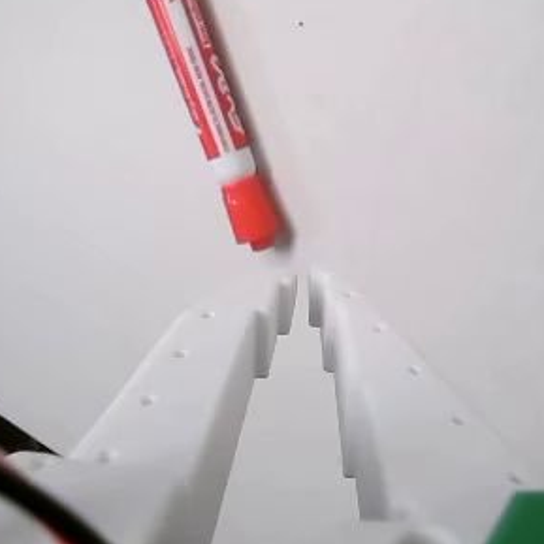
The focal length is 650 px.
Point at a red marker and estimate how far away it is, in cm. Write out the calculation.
Location: (172, 0)
Opposite edges: (185, 102), (229, 86)
Apparent span = sqrt((229 - 185)^2 + (102 - 86)^2) = 47 px
Real span ≈ 1.8 cm
Depth = focal length * real span / apparent span = 650 * 1.8 / 47 = 24.9 cm
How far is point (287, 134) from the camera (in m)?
0.25
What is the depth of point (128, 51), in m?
0.29
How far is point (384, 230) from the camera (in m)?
0.24
